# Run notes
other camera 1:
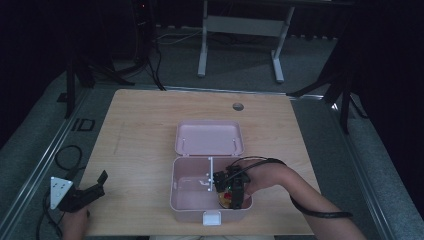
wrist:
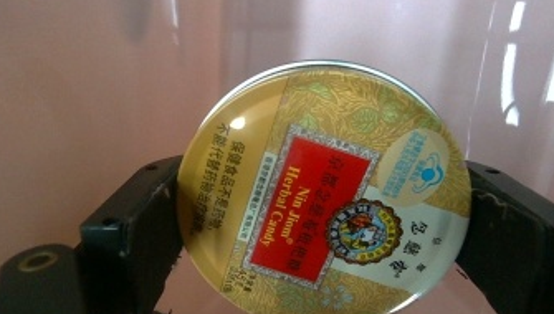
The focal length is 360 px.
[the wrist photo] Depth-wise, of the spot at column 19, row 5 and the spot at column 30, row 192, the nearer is the spot at column 19, row 5.
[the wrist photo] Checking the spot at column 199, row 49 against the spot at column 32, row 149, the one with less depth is the spot at column 199, row 49.
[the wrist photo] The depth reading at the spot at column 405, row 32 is 14 centimetres.
